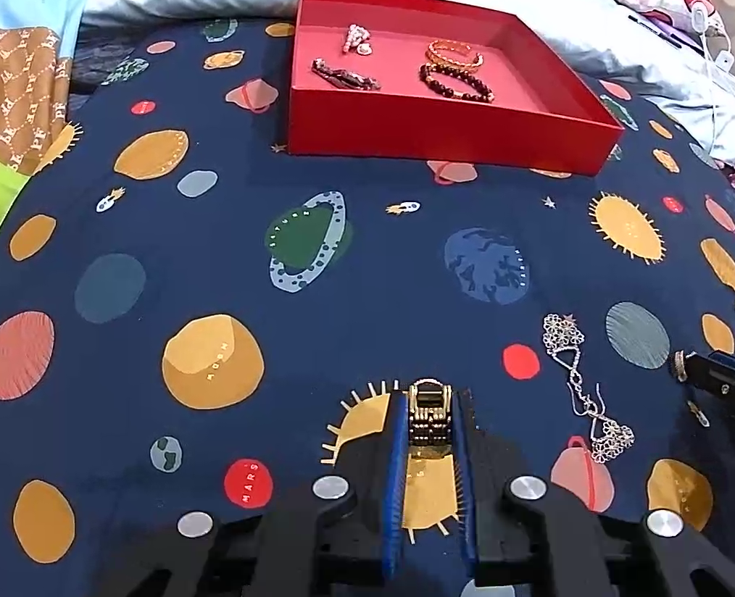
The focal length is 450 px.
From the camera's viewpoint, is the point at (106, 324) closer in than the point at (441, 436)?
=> no
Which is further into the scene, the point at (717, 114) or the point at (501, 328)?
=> the point at (717, 114)
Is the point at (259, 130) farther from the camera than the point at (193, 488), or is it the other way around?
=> the point at (259, 130)
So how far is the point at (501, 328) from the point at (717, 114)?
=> 67.8 centimetres
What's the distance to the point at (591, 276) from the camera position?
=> 25.1 centimetres
